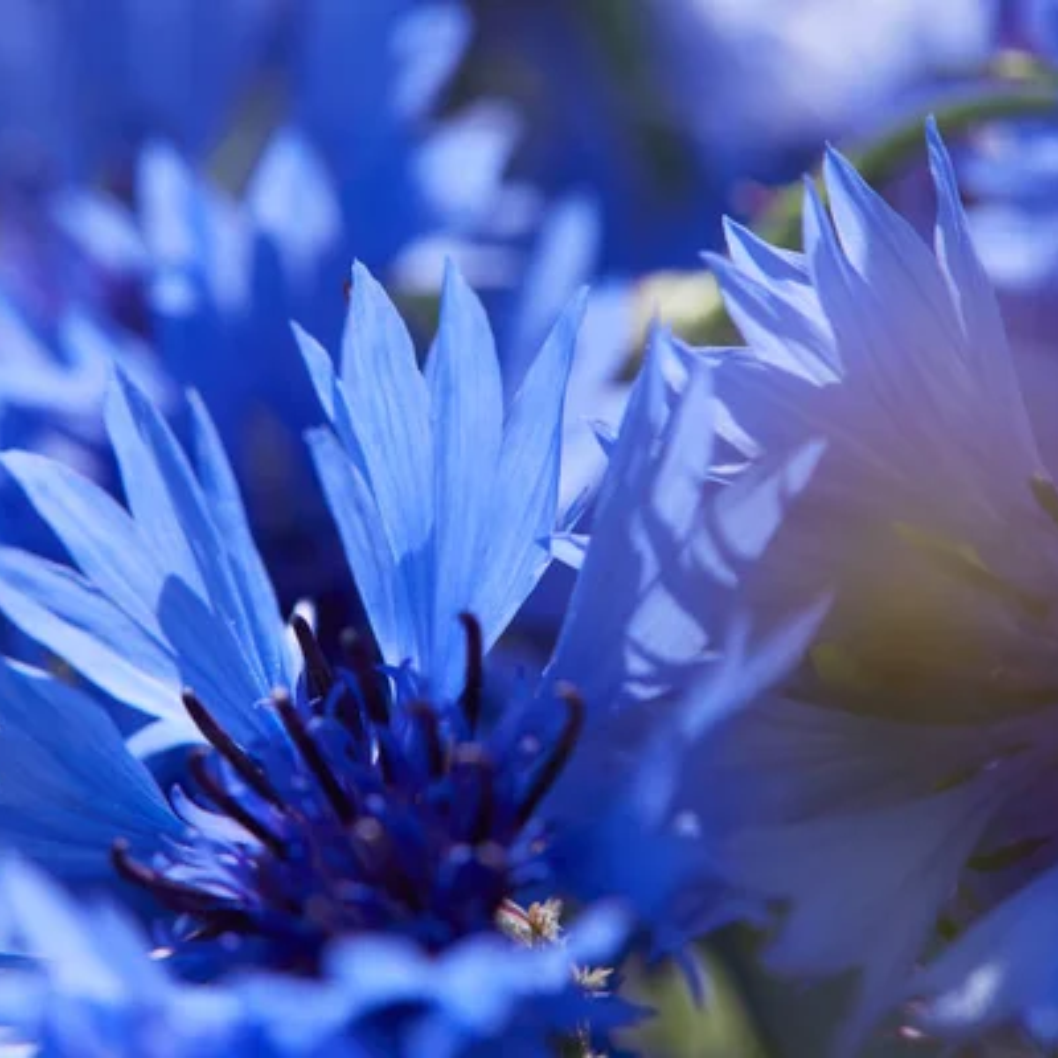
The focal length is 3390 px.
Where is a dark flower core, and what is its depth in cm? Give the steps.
Location: (361, 813)
Edges: (122, 876), (572, 749)
Size in pixels = √((572 - 122)² + (876 - 749)²) = 468 px
True size ≈ 1.8 cm
Depth = focal length × true size / size in pixels = 3390 × 1.8 / 468 = 13.0 cm
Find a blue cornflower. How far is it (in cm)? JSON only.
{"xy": [329, 749], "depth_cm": 13.4}
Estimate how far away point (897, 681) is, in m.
0.13
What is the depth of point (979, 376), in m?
0.13
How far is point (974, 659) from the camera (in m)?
0.13
